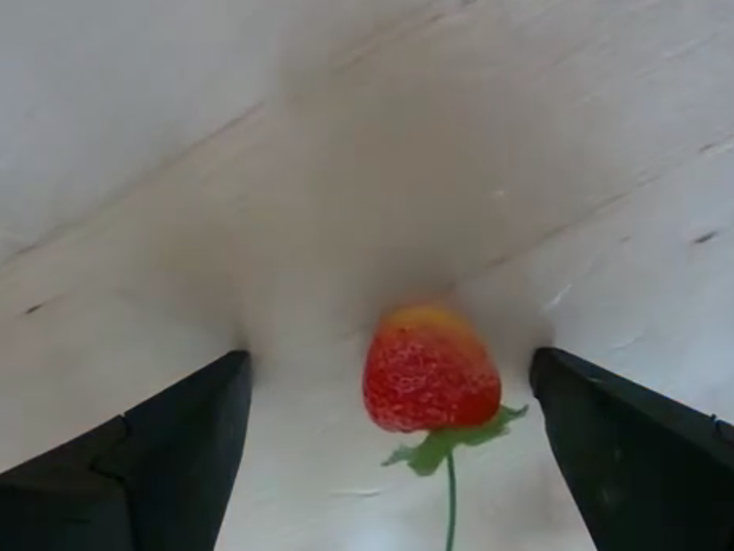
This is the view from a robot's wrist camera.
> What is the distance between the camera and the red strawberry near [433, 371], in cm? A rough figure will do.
9 centimeters
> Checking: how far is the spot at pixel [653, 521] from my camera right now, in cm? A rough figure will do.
7 centimeters
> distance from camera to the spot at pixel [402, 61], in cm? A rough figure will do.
8 centimeters
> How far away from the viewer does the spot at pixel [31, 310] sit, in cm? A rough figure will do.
9 centimeters
